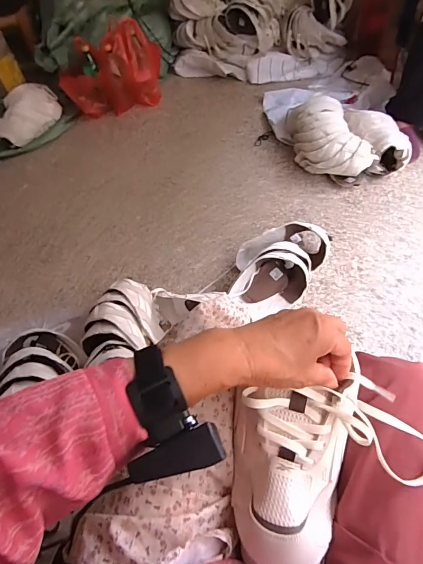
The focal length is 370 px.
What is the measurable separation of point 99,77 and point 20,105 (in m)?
0.315

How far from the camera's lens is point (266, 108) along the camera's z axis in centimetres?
143.8

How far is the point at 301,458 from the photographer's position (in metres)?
0.344

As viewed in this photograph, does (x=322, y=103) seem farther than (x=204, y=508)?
Yes

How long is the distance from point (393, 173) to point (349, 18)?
34.20 inches

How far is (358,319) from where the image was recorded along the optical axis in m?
0.888

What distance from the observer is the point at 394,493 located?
330 mm

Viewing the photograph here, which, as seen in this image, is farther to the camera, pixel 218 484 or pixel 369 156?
pixel 369 156

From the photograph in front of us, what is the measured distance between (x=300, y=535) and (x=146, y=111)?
61.27 inches

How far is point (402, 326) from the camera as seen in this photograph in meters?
0.880

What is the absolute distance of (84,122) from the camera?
1.471 metres

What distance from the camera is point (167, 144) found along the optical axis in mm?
1365

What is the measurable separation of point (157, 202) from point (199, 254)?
0.265 metres

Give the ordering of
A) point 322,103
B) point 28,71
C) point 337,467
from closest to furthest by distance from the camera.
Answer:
point 337,467 < point 322,103 < point 28,71

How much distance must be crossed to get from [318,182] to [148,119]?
29.53 inches

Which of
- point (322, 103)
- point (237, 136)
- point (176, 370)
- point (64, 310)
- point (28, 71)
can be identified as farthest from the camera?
point (28, 71)

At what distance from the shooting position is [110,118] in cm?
149.3

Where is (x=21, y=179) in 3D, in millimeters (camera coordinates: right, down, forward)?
(-668, -360, 1290)

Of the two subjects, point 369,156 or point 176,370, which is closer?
point 176,370

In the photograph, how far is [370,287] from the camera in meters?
0.942

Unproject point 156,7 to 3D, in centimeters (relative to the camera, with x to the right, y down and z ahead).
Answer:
(-23.6, -118.2, 157.9)

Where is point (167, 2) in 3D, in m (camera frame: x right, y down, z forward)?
(-0.189, -1.211, 1.593)

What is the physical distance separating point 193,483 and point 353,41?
1.871m
